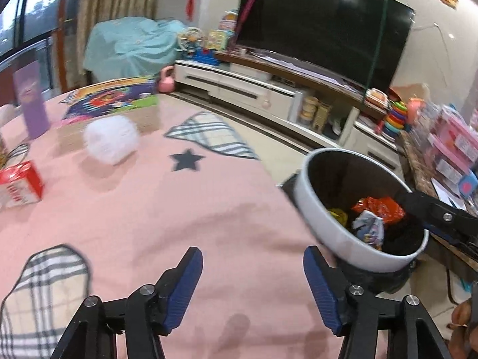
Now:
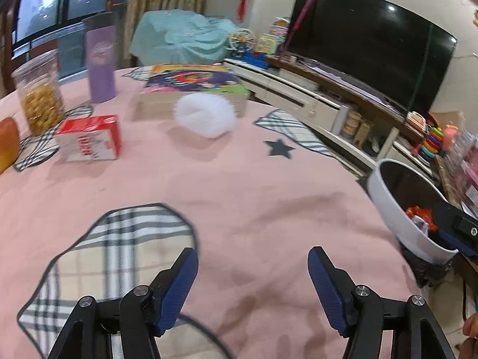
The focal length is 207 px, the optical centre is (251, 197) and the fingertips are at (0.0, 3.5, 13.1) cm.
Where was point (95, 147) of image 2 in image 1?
[22, 193]
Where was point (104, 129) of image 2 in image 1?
[21, 177]
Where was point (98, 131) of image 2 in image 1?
[18, 180]
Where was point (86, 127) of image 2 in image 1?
[10, 178]
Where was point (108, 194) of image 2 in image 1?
[31, 238]
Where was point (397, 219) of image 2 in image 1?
[325, 229]
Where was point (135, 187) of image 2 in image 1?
[49, 229]
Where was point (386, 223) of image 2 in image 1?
[314, 234]
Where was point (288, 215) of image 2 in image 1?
[178, 242]
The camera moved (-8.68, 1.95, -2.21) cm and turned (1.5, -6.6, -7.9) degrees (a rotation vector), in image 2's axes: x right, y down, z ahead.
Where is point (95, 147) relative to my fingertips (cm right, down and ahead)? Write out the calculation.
Match in image 1: (22, 193)
Lens distortion: too large to triangulate
Depth by eye ~ 18.9 cm
Right of the camera ~ -18.4 cm
Down from the camera ~ -5.9 cm
From the fingertips = (right, down, depth) - fingertips = (-18.4, -5.9, 18.9) - (0.0, 3.5, 13.1) = (-18.4, -9.4, 5.8) cm
Between the fingers? no
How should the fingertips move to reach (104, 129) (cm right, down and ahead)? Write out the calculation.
Match in image 1: (21, 177)
Lens distortion: too large to triangulate
Depth by eye ~ 17.7 cm
Right of the camera ~ -16.2 cm
Down from the camera ~ -7.5 cm
From the fingertips = (right, down, depth) - fingertips = (-16.2, -7.5, 17.7) - (0.0, 3.5, 13.1) = (-16.2, -11.0, 4.6) cm
Between the fingers? no
